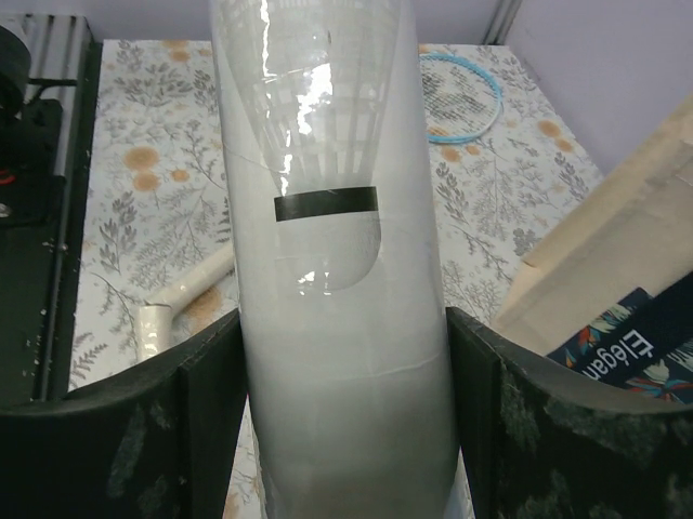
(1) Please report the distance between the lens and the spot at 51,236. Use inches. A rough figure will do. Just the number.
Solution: 17
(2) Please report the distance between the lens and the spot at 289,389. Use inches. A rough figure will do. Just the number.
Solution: 4
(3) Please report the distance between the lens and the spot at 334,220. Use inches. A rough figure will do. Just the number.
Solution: 4
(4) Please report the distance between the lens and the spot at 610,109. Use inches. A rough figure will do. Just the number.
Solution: 25
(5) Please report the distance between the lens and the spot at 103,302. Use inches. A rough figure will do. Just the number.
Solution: 16
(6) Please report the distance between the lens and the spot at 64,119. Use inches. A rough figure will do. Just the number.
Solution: 21
